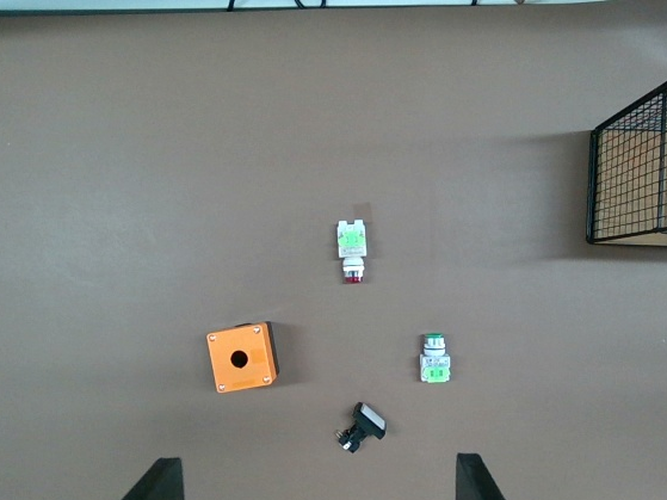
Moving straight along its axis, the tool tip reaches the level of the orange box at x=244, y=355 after 0.418 metres.
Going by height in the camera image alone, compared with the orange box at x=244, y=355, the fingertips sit lower.
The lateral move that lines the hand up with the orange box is 0.127 metres left.
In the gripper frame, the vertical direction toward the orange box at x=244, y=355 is down.
